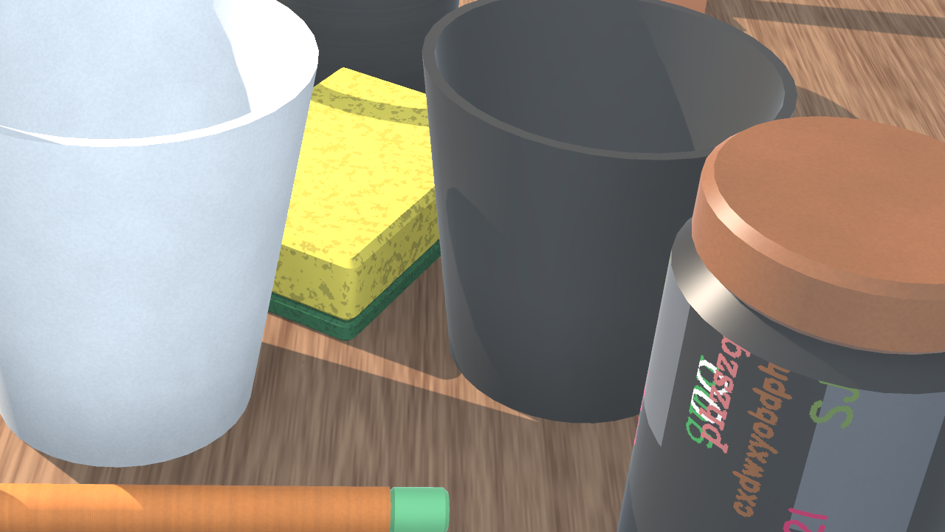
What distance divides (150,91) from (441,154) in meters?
0.08

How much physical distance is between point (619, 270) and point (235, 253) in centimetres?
8.9

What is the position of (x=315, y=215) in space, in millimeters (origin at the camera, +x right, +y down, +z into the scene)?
(-42, -14, 419)

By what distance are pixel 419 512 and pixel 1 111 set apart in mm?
139

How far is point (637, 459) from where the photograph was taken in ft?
1.05

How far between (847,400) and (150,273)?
0.15m

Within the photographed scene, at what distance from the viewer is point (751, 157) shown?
295 millimetres

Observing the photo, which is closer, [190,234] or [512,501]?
[190,234]

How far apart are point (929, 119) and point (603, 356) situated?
23.6 cm

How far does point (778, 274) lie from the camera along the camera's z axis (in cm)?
26.9

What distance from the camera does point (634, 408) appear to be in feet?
1.31

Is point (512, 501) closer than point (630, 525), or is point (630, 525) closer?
point (630, 525)

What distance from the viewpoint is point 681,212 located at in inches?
13.86

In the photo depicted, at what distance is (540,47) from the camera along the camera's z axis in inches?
16.32

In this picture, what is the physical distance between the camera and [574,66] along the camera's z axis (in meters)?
0.42

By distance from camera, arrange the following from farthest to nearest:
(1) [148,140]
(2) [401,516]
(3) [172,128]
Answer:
(3) [172,128] > (2) [401,516] > (1) [148,140]

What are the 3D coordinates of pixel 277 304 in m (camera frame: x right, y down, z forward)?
(-0.053, 0.010, 0.420)

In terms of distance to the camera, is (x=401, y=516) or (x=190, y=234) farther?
(x=401, y=516)

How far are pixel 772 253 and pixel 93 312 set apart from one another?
0.488 ft

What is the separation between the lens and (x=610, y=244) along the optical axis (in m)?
0.35

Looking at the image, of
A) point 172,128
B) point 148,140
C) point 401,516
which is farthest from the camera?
point 172,128

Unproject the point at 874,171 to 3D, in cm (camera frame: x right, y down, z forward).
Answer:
(7.6, -1.8, 29.5)

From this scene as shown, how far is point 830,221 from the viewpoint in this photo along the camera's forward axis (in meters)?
0.28
